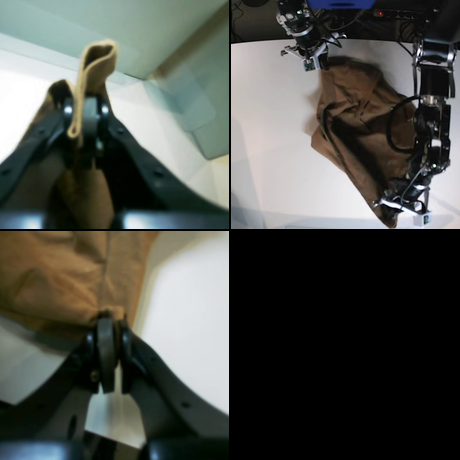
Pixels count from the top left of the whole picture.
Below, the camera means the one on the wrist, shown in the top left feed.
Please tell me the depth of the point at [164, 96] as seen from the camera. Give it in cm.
73.1 cm

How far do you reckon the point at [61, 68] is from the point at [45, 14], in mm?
137 mm

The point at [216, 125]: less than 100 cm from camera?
yep

